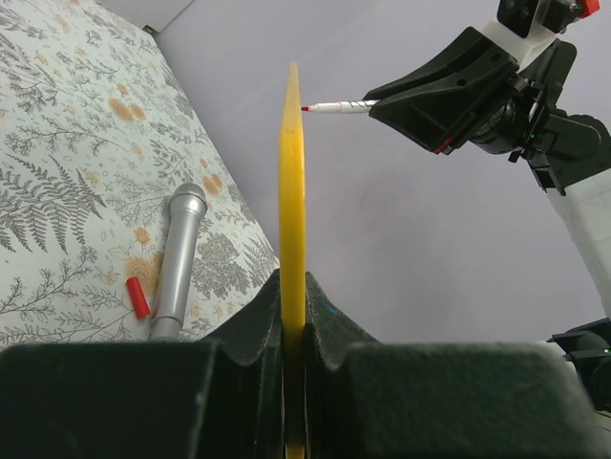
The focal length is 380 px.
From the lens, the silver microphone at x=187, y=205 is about 47.7 cm away.
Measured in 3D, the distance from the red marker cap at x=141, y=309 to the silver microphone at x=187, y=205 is 15.9 cm.
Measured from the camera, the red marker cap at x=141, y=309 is 36.1 cm away.
